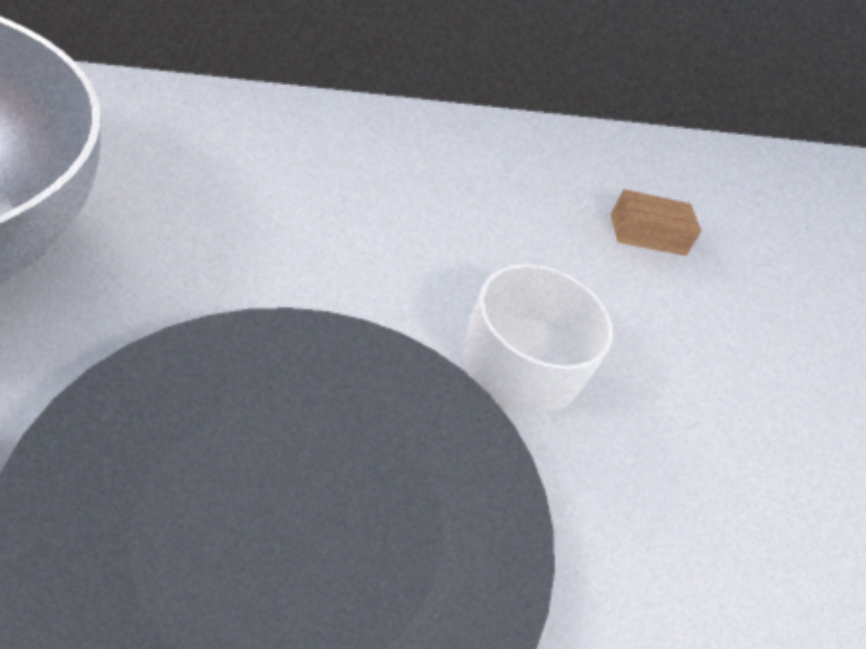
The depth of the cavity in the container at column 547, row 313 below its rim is 0.04 m.
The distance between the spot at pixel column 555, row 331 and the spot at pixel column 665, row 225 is 0.14 m.
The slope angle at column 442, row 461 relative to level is 20 deg.
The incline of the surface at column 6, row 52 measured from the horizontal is 83 deg.
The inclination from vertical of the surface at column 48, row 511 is 73 deg.
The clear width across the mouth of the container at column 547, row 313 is 0.07 m.
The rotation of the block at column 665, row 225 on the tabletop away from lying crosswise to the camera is 0 deg.
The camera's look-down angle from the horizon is 46 deg.
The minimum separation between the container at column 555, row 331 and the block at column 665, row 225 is 0.11 m.
